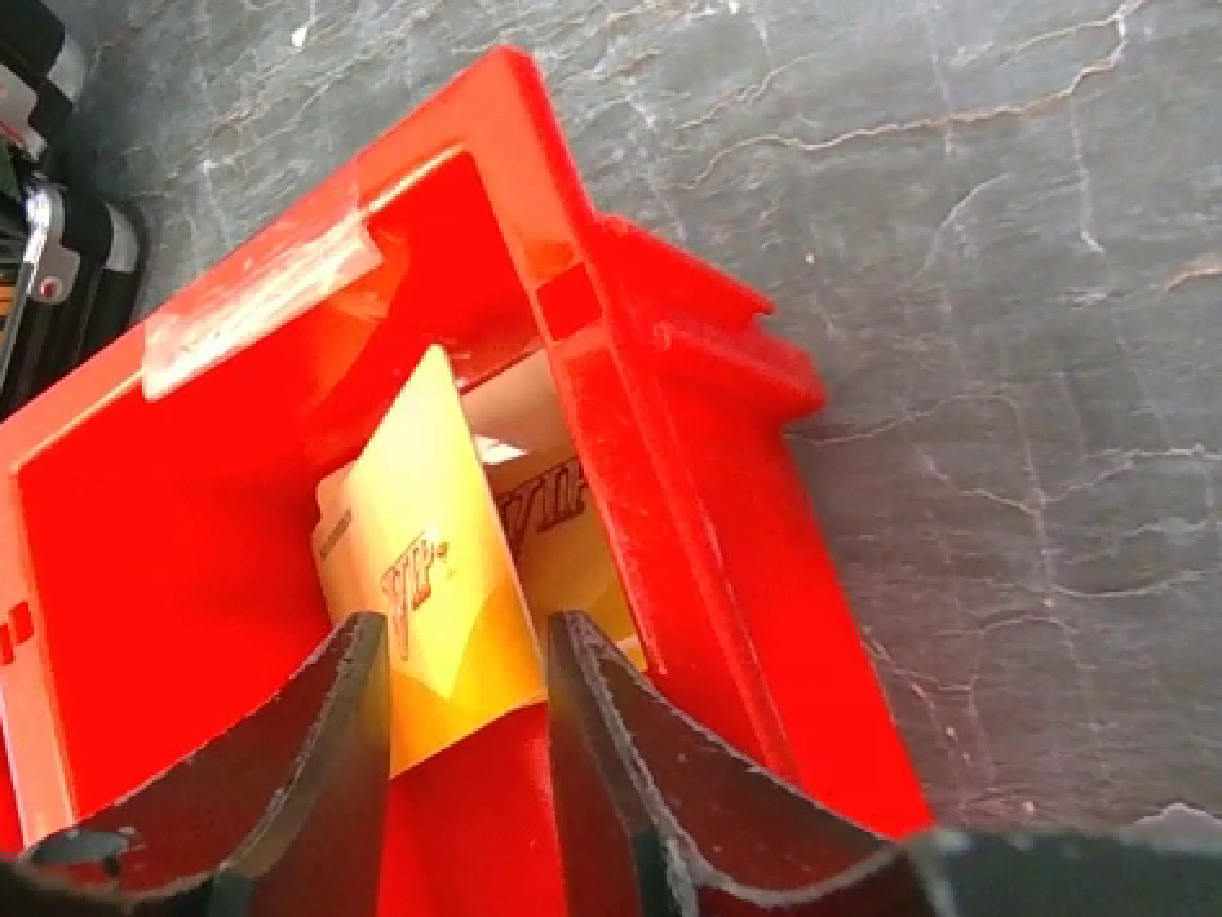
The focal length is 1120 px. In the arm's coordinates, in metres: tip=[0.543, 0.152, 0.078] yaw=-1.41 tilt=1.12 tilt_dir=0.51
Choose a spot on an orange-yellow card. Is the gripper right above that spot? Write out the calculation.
Orange-yellow card: at (435, 569)
Spot straight below the gripper: (511, 633)
Gap right in the picture ≈ -0.016 m
Gap up in the picture ≈ 0.010 m
Picture right, in the arm's axes = (cos(yaw), sin(yaw)) = (cos(-1.41), sin(-1.41)) = (0.160, -0.987)
Picture up, in the arm's axes = (-sin(yaw), cos(yaw)) = (0.987, 0.160)
Move = gap right × picture right + gap up × picture up = -0.016 × (0.160, -0.987) + 0.010 × (0.987, 0.160) = (0.007, 0.017) m
New position = tip + move = (0.543, 0.152) + (0.007, 0.017) = (0.550, 0.169) m
Length of the move = √(0.007² + 0.017²) = 0.018 m
Lined up (within 0.02 m)? 0.018 < 0.02, so yes
